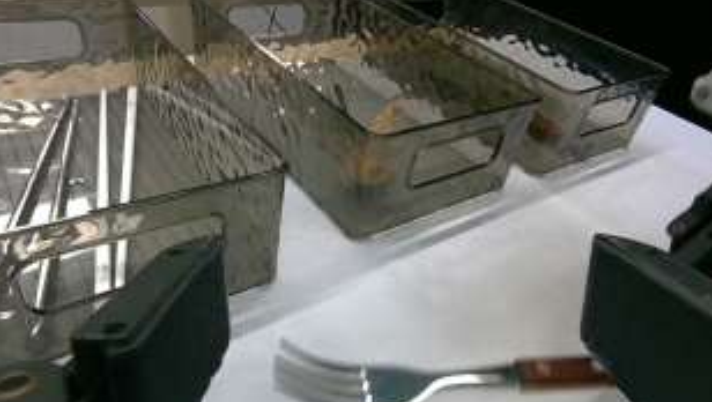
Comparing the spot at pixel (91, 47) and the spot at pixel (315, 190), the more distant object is the spot at pixel (91, 47).
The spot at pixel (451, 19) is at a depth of 0.616 metres.
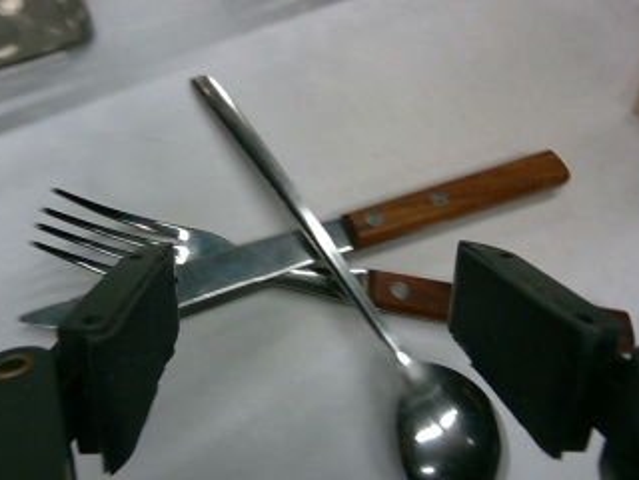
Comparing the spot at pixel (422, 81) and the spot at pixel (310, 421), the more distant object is the spot at pixel (422, 81).
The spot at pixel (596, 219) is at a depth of 0.191 metres.
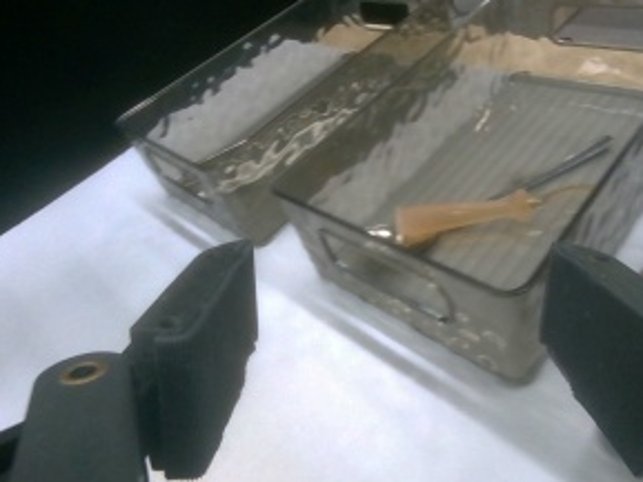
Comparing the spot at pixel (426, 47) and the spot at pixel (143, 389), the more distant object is the spot at pixel (426, 47).
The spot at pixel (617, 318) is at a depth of 0.071 metres.
